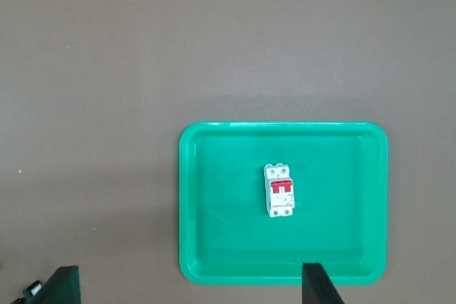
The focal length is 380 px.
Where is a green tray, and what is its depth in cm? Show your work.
Location: (231, 244)
Endpoints: (179, 203), (386, 203)
Span in the image = 386 - 179 = 207 px
Actual span: about 33.5 cm
Depth = focal length * actual span / span in the image = 380 * 33.5 / 207 = 61.5 cm
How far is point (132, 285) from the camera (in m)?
0.636
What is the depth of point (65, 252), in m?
0.637
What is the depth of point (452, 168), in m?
0.621
